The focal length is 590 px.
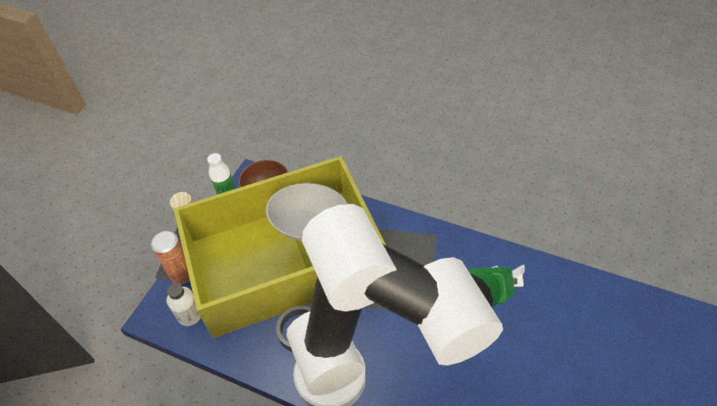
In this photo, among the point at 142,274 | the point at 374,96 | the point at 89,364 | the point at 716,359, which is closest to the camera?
the point at 716,359

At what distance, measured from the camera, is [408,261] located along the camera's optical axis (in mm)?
825

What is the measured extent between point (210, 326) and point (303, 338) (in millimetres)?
250

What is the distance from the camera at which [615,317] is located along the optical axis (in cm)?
117.9

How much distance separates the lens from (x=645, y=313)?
1.18m

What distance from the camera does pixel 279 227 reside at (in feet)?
4.04

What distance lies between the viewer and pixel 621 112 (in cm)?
269.1

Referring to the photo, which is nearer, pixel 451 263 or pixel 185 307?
pixel 451 263

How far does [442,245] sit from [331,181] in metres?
0.29

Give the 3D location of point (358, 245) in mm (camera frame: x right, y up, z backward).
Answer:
(1, -57, -792)

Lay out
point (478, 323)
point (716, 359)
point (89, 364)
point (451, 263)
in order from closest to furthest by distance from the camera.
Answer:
point (478, 323) < point (451, 263) < point (716, 359) < point (89, 364)

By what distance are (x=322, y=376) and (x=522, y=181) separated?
1721 mm

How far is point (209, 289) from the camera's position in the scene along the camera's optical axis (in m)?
1.26

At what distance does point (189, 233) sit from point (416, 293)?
688 millimetres

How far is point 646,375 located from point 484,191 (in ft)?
4.59

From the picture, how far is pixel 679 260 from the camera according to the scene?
2204 millimetres

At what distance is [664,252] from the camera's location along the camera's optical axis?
223.0cm

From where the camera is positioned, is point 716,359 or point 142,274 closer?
point 716,359

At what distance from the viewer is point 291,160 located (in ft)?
8.58

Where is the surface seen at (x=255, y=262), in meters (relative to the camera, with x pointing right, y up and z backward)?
(-0.226, -0.131, -1.298)

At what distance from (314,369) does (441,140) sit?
5.954 ft

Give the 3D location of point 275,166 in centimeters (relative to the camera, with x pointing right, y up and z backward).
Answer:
(-20.2, 8.9, -143.1)

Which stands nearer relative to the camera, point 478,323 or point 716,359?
point 478,323
